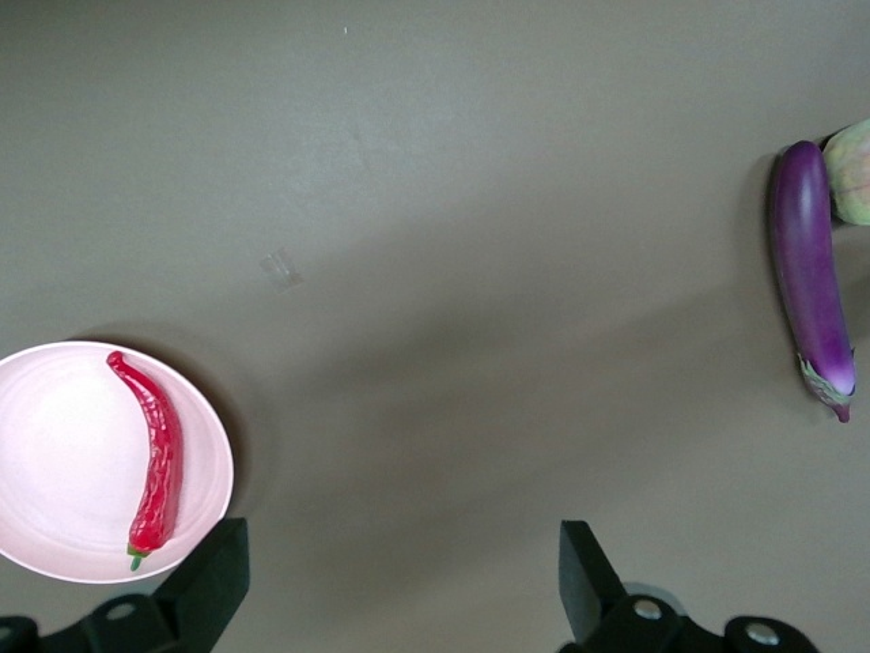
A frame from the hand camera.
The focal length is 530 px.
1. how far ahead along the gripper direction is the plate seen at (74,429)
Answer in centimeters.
22.8 centimeters
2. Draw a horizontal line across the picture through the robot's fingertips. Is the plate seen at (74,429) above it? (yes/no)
yes
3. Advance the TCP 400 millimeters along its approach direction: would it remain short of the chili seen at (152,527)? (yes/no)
no
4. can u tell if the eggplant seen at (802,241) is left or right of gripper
right
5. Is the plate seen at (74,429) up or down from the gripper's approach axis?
down
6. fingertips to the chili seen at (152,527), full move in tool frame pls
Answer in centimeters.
21.4 centimeters to the left; 11.1 centimeters down; 23.5 centimeters forward
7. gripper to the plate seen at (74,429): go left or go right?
left
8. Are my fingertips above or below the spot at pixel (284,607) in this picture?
above
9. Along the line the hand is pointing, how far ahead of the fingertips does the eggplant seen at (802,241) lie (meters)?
0.246 meters
